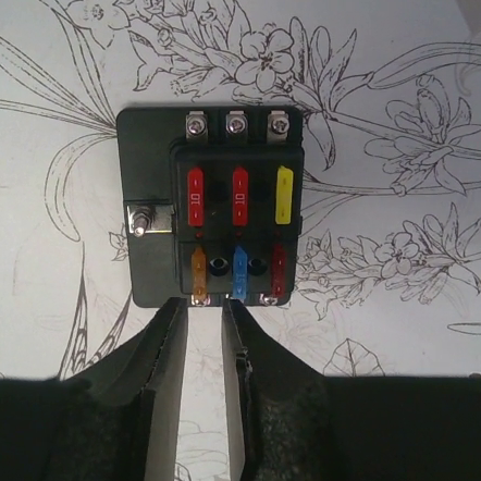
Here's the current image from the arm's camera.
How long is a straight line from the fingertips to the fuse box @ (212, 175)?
About 4.8 cm from the fuse box.
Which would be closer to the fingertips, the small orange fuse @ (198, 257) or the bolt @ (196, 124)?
Closer one's the small orange fuse.
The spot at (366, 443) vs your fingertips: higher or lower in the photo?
In the photo, the spot at (366, 443) appears lower than the fingertips.
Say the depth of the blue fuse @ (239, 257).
The blue fuse @ (239, 257) sits about 16.1 cm away.
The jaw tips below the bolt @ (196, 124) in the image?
Yes.
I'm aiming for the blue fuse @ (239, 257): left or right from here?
Right, judging by the image.
